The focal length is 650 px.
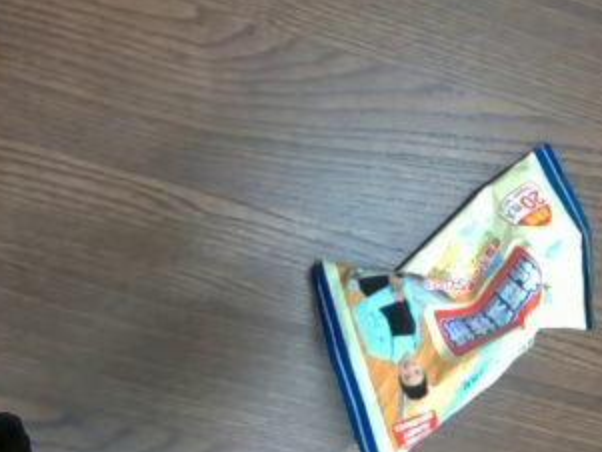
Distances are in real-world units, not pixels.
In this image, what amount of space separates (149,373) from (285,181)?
0.517 ft

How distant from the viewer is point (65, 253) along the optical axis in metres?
0.44

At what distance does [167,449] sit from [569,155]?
0.35m

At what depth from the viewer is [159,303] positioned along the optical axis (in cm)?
44.5

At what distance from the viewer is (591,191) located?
18.52 inches

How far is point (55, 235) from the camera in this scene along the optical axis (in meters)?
0.44

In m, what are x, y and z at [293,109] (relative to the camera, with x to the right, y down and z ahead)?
(-0.004, -0.082, 0.456)

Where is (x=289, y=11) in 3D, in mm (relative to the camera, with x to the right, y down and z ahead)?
(-7, -151, 458)

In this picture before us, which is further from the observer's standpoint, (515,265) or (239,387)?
(239,387)

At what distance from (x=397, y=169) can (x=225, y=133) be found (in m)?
0.12

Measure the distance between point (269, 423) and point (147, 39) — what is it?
274mm

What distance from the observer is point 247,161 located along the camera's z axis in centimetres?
45.2

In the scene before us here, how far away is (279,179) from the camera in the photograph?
0.45m

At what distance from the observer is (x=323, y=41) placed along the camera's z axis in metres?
0.46

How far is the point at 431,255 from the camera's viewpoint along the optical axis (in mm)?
454

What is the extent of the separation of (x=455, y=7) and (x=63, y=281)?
33.3 centimetres

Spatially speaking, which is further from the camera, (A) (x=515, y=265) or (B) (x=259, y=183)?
(B) (x=259, y=183)

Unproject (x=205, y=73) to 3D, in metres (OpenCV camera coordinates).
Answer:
(-0.064, -0.105, 0.452)

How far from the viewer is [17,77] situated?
44.3cm

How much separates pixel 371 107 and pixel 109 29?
0.18m

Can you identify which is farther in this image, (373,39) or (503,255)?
(373,39)
